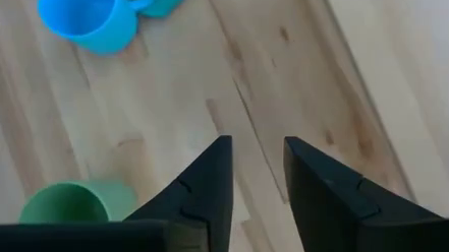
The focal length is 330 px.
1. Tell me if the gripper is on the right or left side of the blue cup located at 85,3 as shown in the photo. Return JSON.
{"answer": "right"}
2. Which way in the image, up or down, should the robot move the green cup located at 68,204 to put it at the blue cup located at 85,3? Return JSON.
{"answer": "up"}
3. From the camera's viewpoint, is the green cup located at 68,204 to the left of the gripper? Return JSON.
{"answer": true}
